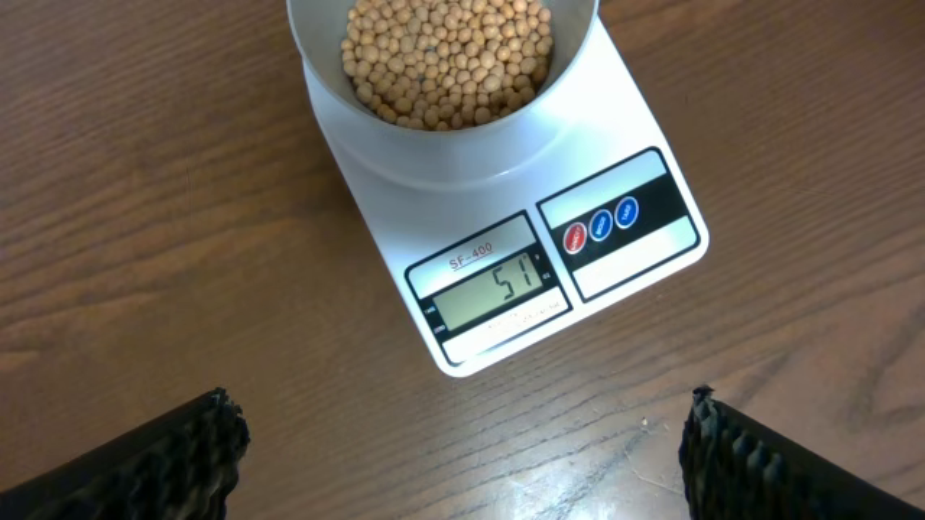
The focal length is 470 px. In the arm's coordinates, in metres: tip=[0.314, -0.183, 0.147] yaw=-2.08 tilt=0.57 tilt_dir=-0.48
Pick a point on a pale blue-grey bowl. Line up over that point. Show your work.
Pale blue-grey bowl: pixel (432, 152)
Going straight down, the gripper lands at: (470, 360)
Error right in the picture ≈ -0.017 m
Error up in the picture ≈ 0.094 m
Picture right, in the arm's axes = (cos(yaw), sin(yaw)) = (cos(-2.08), sin(-2.08)) = (-0.487, -0.873)
Picture up, in the arm's axes = (-sin(yaw), cos(yaw)) = (0.873, -0.487)
Move = error right * picture right + error up * picture up = -0.017 * (-0.487, -0.873) + 0.094 * (0.873, -0.487) = (0.090, -0.031) m
Target = tip + move = (0.314, -0.183) + (0.090, -0.031) = (0.404, -0.214) m
Length of the move = sqrt(0.090^2 + (-0.031)^2) = 0.095 m
Lined up before moving (within 0.02 m)? 0.095 >= 0.02, so no
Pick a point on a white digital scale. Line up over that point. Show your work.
White digital scale: pixel (635, 267)
Going straight down, the gripper lands at: (470, 360)
Error right in the picture ≈ 0.082 m
Error up in the picture ≈ 0.046 m
Picture right, in the arm's axes = (cos(yaw), sin(yaw)) = (cos(-2.08), sin(-2.08)) = (-0.487, -0.873)
Picture up, in the arm's axes = (-sin(yaw), cos(yaw)) = (0.873, -0.487)
Move = error right * picture right + error up * picture up = 0.082 * (-0.487, -0.873) + 0.046 * (0.873, -0.487) = (0.000, -0.094) m
Target = tip + move = (0.314, -0.183) + (0.000, -0.094) = (0.314, -0.277) m
Length of the move = sqrt(0.000^2 + (-0.094)^2) = 0.094 m
Lined up before moving (within 0.02 m)? 0.094 >= 0.02, so no
